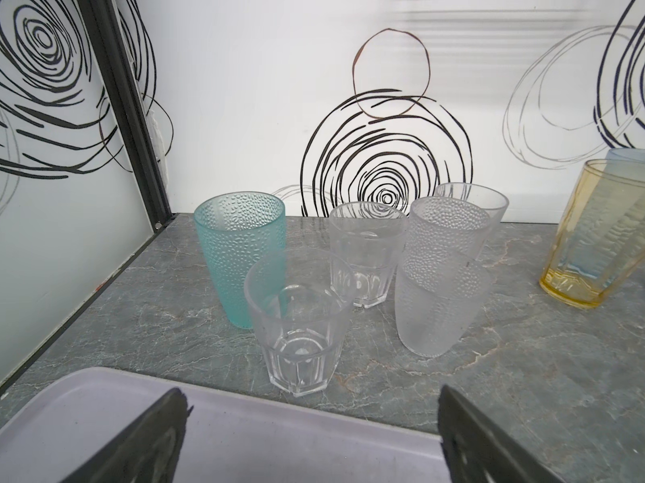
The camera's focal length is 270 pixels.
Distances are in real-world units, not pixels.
Report the point-to-point distance between the spot at x=253, y=130 and the spot at x=606, y=378. Use a full sentence.
The actual distance between the spot at x=253, y=130 and the spot at x=606, y=378 is close to 530 mm.

what depth is the spot at x=194, y=133 at
Use a full sentence.
In this image, the depth of the spot at x=194, y=133 is roughly 481 mm.

Depth-wise, the spot at x=606, y=378 or the spot at x=159, y=167: which comes first? Use a full sentence.
In the comparison between the spot at x=606, y=378 and the spot at x=159, y=167, the closer to the camera is the spot at x=606, y=378.

Estimate depth: the spot at x=253, y=130. Use a full sentence.
The spot at x=253, y=130 lies at roughly 478 mm from the camera.

Who's closer to the camera, the spot at x=431, y=435 or the spot at x=110, y=177? Use a full sentence.
In the comparison between the spot at x=431, y=435 and the spot at x=110, y=177, the closer to the camera is the spot at x=431, y=435.

I'm checking: the spot at x=3, y=238 further than 100 mm from the camera? True or false?
true

Checking: how far is the spot at x=3, y=238 from the spot at x=110, y=177? Use a full sentence.
The real-world distance between the spot at x=3, y=238 and the spot at x=110, y=177 is approximately 167 mm.

